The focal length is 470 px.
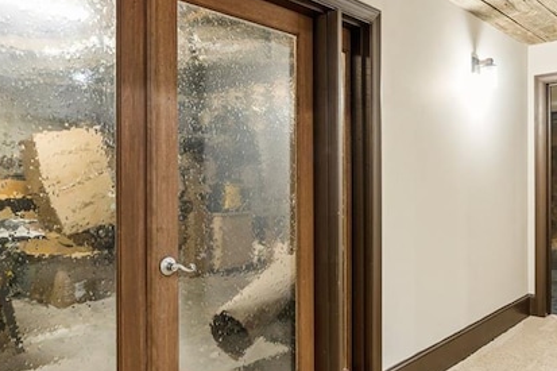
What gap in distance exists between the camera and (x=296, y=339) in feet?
7.42

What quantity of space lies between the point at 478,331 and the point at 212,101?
8.64ft

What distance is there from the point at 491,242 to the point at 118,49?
3149 millimetres

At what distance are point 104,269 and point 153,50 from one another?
794 mm

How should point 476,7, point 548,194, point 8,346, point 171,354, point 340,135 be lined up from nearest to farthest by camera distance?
point 8,346 < point 171,354 < point 340,135 < point 476,7 < point 548,194

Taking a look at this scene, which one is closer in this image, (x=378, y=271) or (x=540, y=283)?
(x=378, y=271)

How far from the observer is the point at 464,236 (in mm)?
3320

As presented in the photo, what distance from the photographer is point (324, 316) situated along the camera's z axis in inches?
90.5

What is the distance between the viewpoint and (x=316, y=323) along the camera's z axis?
7.64 ft

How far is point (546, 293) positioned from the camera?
4367 mm

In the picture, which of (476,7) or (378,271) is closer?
(378,271)

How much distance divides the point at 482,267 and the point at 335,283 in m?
1.78

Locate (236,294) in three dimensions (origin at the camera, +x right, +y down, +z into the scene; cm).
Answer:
(-18, 47, 204)

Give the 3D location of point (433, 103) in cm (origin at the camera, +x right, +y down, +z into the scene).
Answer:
(96, -51, 298)

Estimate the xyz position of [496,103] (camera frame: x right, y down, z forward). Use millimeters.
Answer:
(1706, -646, 3779)

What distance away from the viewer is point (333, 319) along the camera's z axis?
228 cm

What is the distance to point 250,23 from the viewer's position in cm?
206

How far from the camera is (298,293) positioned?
2276 mm

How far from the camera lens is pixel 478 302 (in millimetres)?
3485

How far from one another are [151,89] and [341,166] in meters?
1.06

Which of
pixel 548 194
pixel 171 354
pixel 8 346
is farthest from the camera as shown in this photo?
pixel 548 194

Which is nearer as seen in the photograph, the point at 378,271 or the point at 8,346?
the point at 8,346

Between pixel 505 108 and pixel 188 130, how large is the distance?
10.0 feet
